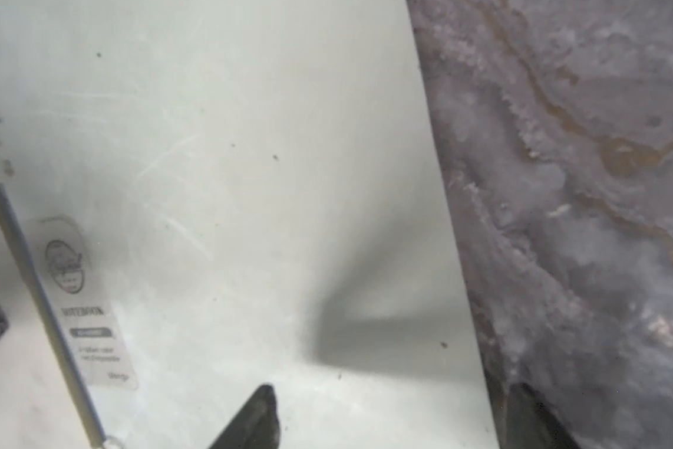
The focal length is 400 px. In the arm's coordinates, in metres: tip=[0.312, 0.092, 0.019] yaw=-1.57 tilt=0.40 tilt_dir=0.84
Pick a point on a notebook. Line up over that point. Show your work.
Notebook: pixel (213, 111)
Where the gripper would land: (412, 378)
Offset right in the image ≈ -0.054 m
Offset up in the image ≈ 0.065 m
Image right, in the arm's axes = (cos(yaw), sin(yaw)) = (cos(-1.57), sin(-1.57)) = (0.001, -1.000)
Image up, in the arm's axes = (-sin(yaw), cos(yaw)) = (1.000, 0.001)
Move = offset right * image right + offset up * image up = -0.054 * (0.001, -1.000) + 0.065 * (1.000, 0.001) = (0.065, 0.054) m
New position = tip + move = (0.312, 0.092) + (0.065, 0.054) = (0.377, 0.146) m
Length of the move = sqrt(0.065^2 + 0.054^2) = 0.085 m
Lined up to begin with (within 0.02 m)? 0.085 >= 0.02, so no
